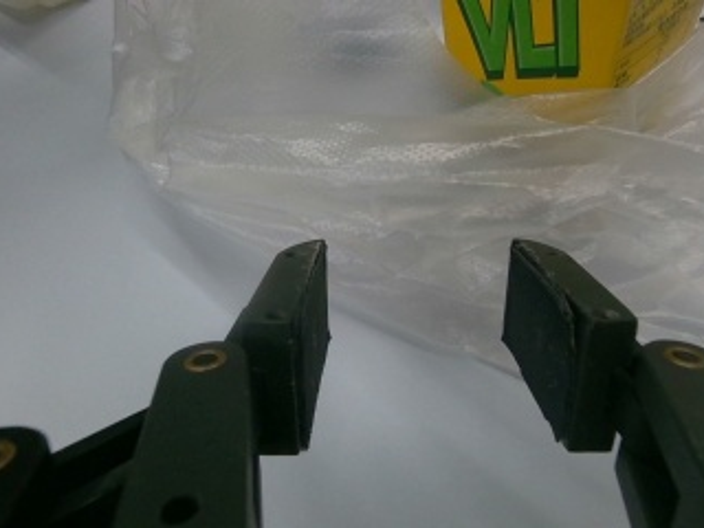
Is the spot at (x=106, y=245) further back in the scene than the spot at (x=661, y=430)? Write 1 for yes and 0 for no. 1
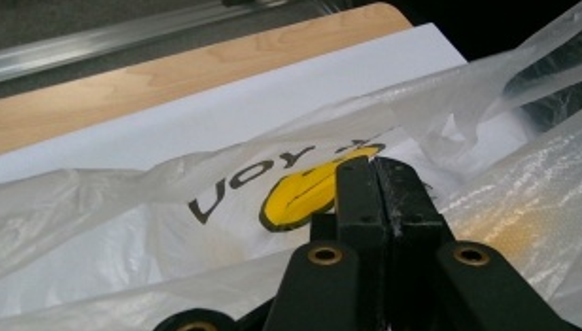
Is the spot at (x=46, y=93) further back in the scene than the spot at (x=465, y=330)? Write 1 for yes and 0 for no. 1
